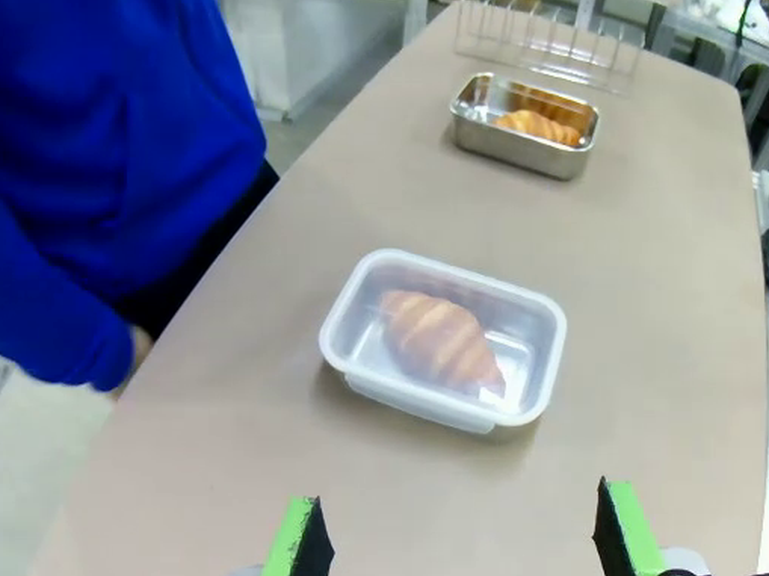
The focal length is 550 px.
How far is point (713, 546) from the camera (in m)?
0.423
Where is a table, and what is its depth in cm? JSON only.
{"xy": [677, 369], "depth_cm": 52.4}
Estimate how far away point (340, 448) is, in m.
0.445
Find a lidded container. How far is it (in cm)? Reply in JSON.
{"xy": [443, 339], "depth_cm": 47.2}
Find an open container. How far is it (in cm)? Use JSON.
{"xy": [523, 123], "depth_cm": 66.0}
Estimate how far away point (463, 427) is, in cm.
45.9
